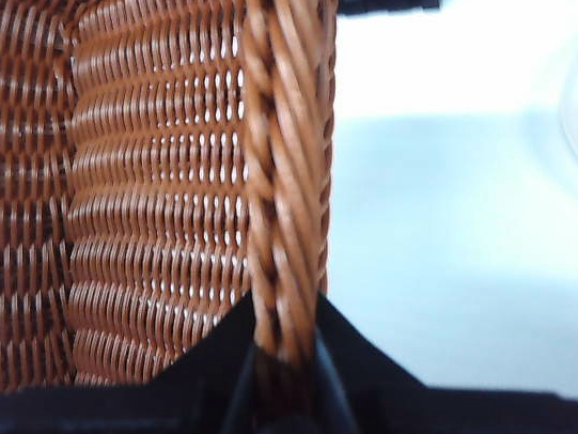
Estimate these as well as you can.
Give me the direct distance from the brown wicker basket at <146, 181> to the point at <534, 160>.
Roughly 293 mm.
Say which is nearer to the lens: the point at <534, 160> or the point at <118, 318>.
The point at <118, 318>.
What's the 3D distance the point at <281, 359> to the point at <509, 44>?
Roughly 425 mm.
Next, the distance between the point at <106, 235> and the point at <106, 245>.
Roughly 5 mm.
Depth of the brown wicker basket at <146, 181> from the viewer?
Roughly 215 mm.
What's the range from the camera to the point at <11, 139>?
Roughly 238 mm.
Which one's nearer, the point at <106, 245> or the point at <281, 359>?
The point at <281, 359>.
